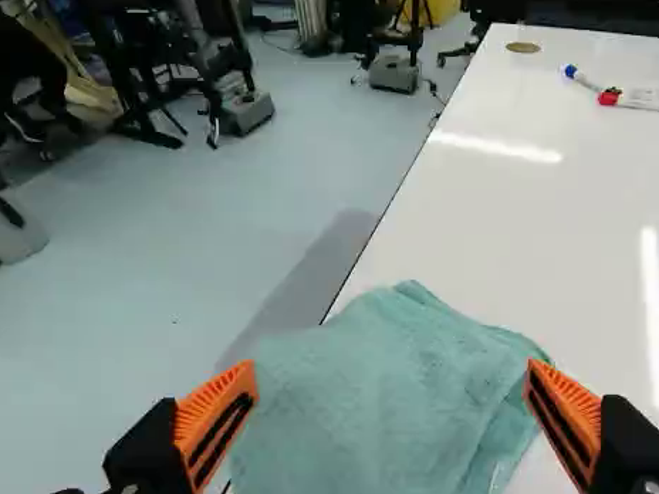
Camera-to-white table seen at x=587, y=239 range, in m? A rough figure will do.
0.3 m

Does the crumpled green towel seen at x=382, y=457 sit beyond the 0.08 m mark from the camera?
Yes

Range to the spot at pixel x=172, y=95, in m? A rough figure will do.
2.9 m

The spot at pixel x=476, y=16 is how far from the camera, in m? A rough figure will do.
2.6 m

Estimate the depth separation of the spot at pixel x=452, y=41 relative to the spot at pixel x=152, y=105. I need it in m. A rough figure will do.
0.8 m

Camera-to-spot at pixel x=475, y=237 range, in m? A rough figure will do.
0.3 m

